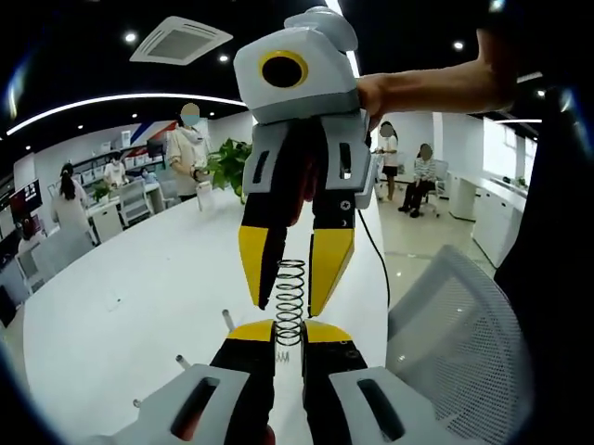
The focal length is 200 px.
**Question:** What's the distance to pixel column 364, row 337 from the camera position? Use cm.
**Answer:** 27.0 centimetres

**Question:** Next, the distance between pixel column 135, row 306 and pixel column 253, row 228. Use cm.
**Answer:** 44.5 centimetres

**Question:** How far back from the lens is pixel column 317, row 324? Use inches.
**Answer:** 3.9 inches

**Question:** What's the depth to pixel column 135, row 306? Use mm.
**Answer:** 327 millimetres

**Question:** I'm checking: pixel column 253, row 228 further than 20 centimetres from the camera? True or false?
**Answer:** false

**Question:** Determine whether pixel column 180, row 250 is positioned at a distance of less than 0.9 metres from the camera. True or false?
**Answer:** true

